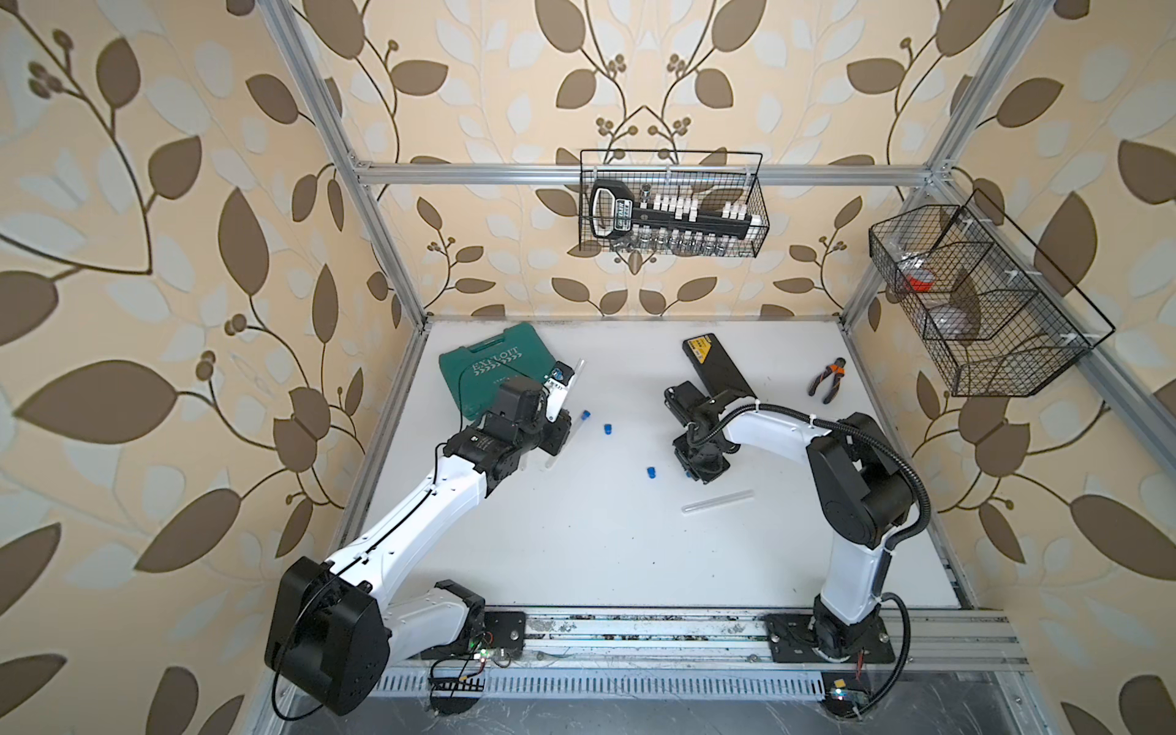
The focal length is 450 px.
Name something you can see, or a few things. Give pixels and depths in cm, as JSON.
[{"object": "clear test tube", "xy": [748, 492], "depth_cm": 92.5}, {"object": "black flat tool case", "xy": [713, 366], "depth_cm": 110.0}, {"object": "green plastic tool case", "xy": [476, 376], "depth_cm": 105.0}]
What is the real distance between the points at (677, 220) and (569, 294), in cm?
44.3
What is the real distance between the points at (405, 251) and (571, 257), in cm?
40.5
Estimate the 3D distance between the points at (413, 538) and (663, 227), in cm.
68.2
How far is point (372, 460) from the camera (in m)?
1.020
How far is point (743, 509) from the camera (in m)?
0.902
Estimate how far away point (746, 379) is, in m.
1.082
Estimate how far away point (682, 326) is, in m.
1.216
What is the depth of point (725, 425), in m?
0.679
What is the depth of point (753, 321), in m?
1.258
